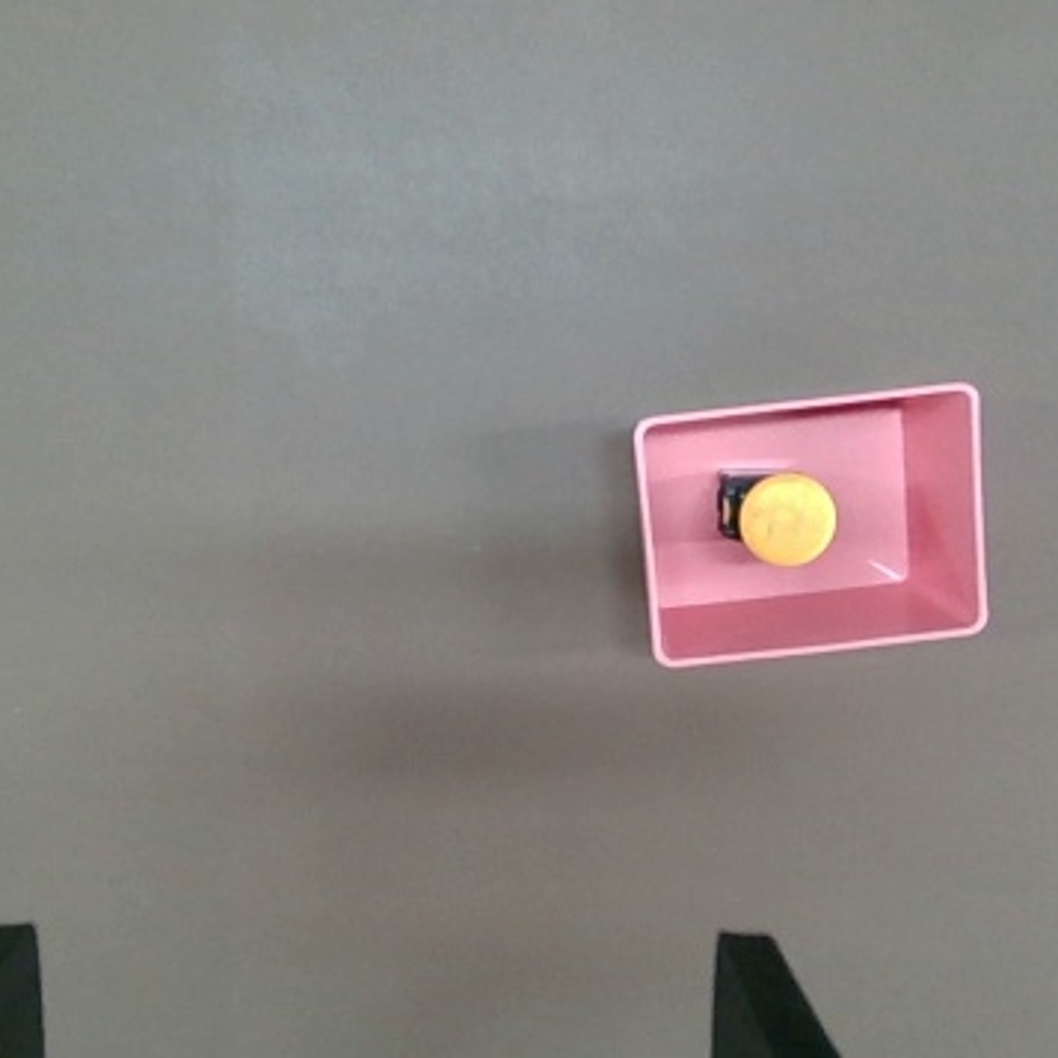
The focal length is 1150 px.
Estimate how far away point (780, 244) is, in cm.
53.4
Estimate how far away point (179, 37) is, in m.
0.52
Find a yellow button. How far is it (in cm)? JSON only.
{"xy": [789, 517], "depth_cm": 47.2}
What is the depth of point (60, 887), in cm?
59.5
